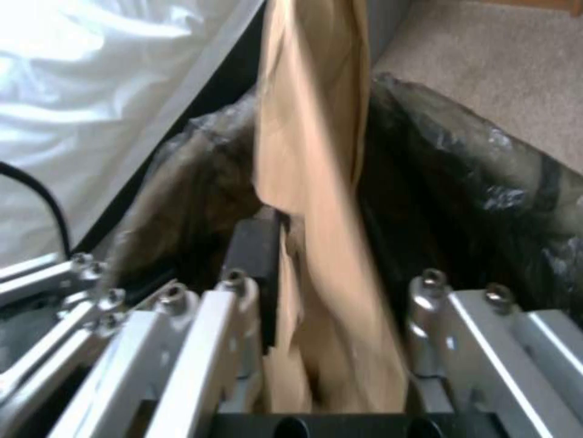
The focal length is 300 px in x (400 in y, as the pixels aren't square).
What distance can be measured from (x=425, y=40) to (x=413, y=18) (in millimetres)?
119

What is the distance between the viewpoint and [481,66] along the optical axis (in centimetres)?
74.5

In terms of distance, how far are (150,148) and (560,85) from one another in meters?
0.903

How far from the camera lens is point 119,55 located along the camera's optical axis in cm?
58.8

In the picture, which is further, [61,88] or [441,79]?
[441,79]

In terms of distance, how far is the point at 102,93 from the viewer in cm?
60.1

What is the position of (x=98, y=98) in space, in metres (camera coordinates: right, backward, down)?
(-0.400, -0.601, -0.185)

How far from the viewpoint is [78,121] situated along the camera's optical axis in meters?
0.605

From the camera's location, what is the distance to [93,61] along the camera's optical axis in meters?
0.578

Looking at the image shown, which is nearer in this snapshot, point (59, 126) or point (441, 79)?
point (59, 126)

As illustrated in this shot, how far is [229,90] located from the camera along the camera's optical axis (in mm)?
743

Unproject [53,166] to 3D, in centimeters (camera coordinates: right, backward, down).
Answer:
(-50.3, -61.6, -8.2)

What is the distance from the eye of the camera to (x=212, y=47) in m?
0.666

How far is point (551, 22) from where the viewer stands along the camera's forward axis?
0.712m

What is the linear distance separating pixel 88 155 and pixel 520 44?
1.027 m

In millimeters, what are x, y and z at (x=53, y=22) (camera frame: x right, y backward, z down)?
(-452, -553, -278)

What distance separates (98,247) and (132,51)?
0.379 m

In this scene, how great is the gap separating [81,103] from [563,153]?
0.934 metres

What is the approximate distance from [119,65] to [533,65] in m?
0.905

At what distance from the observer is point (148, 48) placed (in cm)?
60.4
